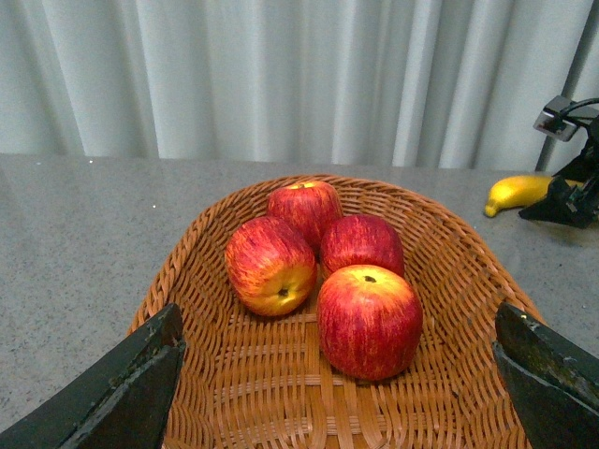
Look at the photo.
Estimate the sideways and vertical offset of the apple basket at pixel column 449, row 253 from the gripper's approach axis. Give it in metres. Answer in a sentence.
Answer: In the end effector's frame, pointing the fingers straight at the apple basket at pixel column 449, row 253 calls for a shift of 0.117m to the right and 0.102m down.
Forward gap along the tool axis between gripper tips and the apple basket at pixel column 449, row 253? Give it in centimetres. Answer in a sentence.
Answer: The approach-axis offset between the TCP and the apple basket at pixel column 449, row 253 is 18.1cm.
